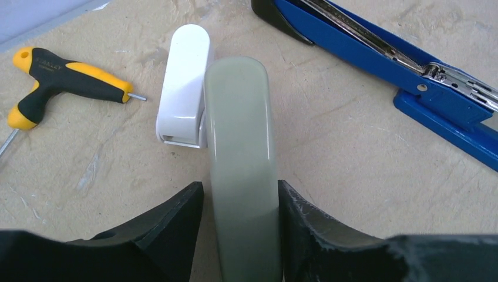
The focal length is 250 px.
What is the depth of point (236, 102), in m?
0.102
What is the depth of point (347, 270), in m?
0.048
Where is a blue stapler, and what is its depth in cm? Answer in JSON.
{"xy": [443, 97], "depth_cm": 15.9}
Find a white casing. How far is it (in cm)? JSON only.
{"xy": [180, 121], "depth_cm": 13.7}
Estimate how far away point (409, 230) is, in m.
0.152
